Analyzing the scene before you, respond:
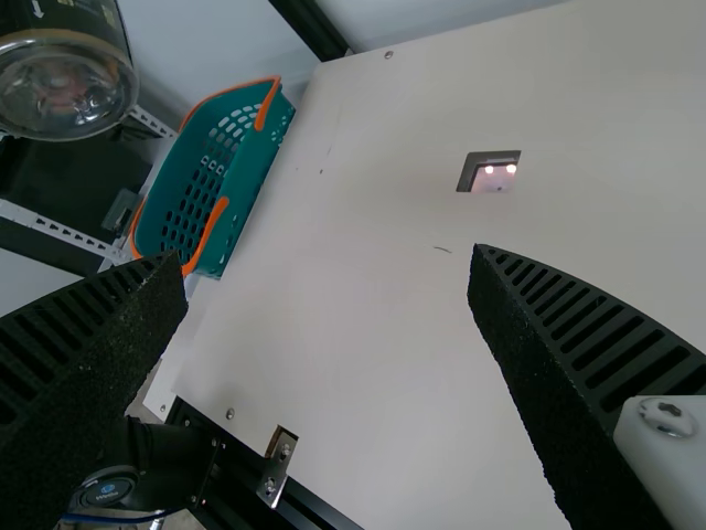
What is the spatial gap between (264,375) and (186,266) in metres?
0.241

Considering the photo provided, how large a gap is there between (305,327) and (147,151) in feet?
3.416

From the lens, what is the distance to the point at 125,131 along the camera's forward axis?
49.00 inches

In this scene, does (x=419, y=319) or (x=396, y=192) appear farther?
(x=396, y=192)

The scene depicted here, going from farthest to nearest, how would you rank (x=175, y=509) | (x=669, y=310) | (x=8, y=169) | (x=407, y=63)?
(x=8, y=169) → (x=407, y=63) → (x=175, y=509) → (x=669, y=310)

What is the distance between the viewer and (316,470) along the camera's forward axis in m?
0.453

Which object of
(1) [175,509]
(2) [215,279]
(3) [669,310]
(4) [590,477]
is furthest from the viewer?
(2) [215,279]

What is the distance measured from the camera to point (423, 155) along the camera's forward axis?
1.752ft

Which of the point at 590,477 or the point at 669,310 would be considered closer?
the point at 590,477

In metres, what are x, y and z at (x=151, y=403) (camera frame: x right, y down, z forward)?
(-0.396, 0.272, 0.842)

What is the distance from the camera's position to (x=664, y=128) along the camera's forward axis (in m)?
0.375

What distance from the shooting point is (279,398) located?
20.58 inches

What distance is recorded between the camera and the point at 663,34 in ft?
1.337

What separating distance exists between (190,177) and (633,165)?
2.534 ft

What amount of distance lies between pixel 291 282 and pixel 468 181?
0.265 m

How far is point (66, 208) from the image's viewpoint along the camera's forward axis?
1101 mm

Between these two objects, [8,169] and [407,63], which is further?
[8,169]

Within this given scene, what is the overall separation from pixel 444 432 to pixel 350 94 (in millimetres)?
511

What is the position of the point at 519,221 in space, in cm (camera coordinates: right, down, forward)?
(16.3, -4.2, 42.5)

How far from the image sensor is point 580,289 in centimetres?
8.2

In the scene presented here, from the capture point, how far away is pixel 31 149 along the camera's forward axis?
105.3 centimetres

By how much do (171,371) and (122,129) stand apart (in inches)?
32.55

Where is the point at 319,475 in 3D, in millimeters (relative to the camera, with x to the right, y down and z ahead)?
(-36, 220, 450)
